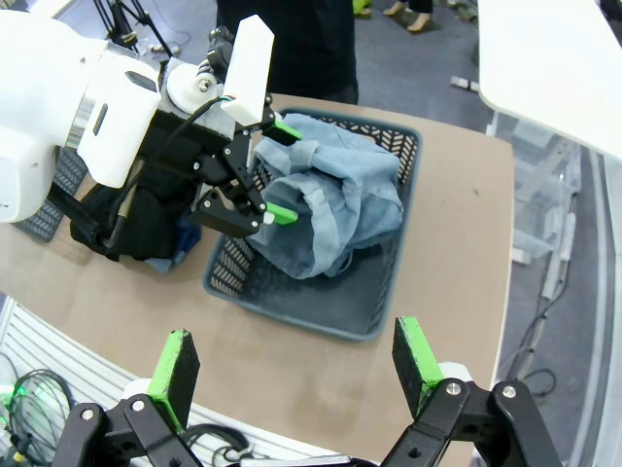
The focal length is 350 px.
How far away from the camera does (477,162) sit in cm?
58.9

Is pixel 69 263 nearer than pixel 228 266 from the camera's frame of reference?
No

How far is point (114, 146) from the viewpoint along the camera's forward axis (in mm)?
190

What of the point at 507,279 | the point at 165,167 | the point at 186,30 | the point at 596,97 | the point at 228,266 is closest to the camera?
the point at 165,167

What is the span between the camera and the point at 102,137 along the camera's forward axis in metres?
0.188

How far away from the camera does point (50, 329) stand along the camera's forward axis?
67.9cm

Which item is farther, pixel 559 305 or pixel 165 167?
pixel 559 305

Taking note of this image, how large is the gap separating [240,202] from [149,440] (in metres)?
0.244

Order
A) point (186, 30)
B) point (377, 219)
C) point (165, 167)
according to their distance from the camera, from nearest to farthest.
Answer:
point (165, 167) → point (377, 219) → point (186, 30)

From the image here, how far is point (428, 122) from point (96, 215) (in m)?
0.629

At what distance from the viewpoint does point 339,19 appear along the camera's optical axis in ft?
2.128

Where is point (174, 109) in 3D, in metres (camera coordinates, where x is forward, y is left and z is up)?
(0.220, 0.094, 0.092)

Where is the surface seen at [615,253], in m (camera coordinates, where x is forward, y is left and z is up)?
(1.311, -1.543, -0.055)

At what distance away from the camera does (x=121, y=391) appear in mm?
617

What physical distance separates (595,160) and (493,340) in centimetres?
186.4

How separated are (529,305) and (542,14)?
1169mm

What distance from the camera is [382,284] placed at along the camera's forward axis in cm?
51.0

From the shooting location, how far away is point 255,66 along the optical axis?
0.653 ft

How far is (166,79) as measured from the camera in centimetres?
21.6

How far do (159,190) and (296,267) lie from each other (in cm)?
26.1

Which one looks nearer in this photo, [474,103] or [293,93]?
[293,93]

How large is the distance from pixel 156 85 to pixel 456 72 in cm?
217.2

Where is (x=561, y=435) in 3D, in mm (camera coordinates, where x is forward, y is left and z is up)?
(1079, -1076, -828)
